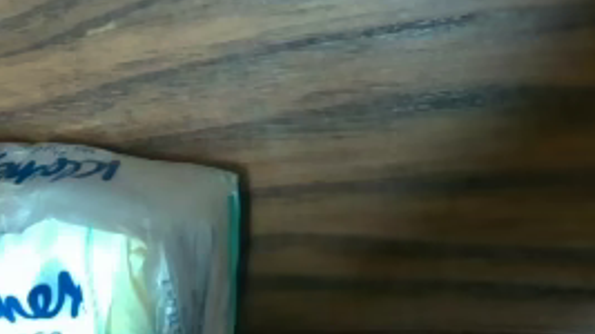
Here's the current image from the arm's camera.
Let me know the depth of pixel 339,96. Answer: 8.5 centimeters
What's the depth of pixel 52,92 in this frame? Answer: 9.5 centimeters
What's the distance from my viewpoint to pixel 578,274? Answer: 8.6 centimeters
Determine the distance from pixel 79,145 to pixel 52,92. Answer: 0.8 centimeters
